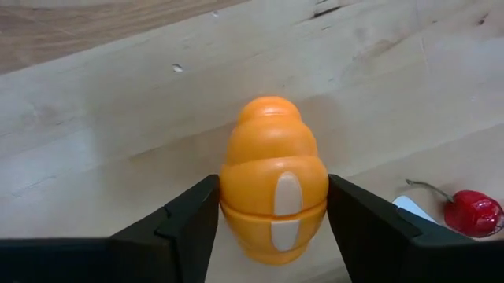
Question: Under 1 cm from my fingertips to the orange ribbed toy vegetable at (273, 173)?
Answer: no

